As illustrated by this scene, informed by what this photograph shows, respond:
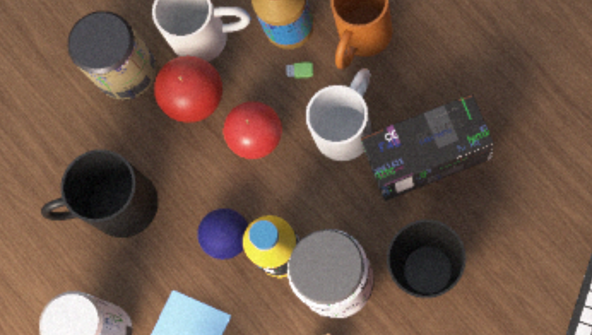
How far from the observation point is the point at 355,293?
1.216 metres

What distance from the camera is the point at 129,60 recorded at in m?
1.318

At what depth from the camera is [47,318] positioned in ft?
4.066

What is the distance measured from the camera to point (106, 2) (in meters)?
1.447

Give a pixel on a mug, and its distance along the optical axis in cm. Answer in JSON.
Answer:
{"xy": [360, 9], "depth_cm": 139.9}

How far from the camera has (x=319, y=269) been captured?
120.9 cm

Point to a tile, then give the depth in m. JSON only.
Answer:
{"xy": [187, 332], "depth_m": 1.337}

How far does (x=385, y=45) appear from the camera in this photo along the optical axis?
138.0 cm

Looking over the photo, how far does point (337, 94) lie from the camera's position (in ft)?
4.356

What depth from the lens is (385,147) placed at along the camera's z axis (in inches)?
50.38
